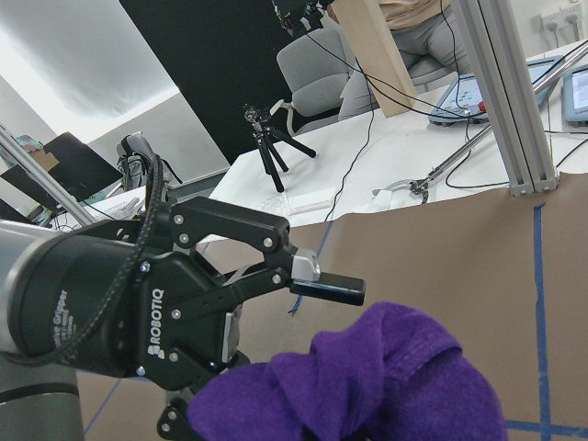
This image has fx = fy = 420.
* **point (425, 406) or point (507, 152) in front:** point (425, 406)
